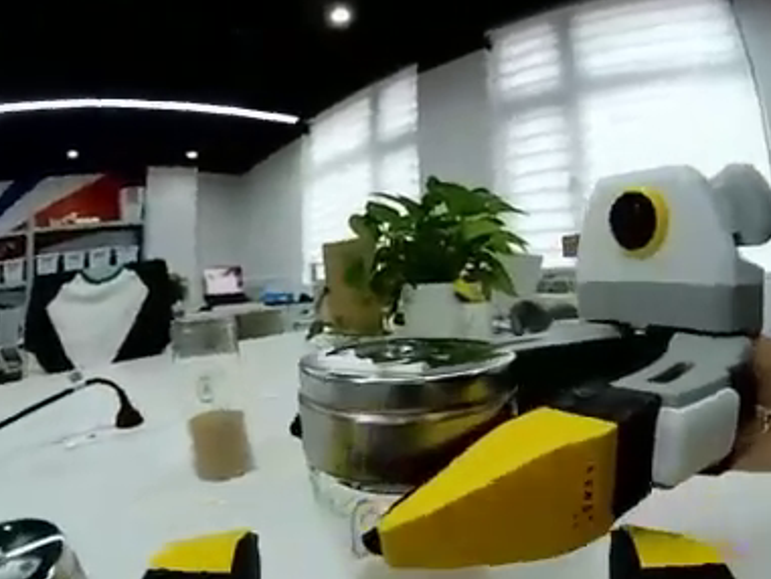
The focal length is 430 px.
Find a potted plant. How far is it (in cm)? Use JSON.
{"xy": [440, 245], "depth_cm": 84.5}
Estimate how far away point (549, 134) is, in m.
2.31
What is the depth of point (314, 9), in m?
2.29
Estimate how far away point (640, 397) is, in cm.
8.9
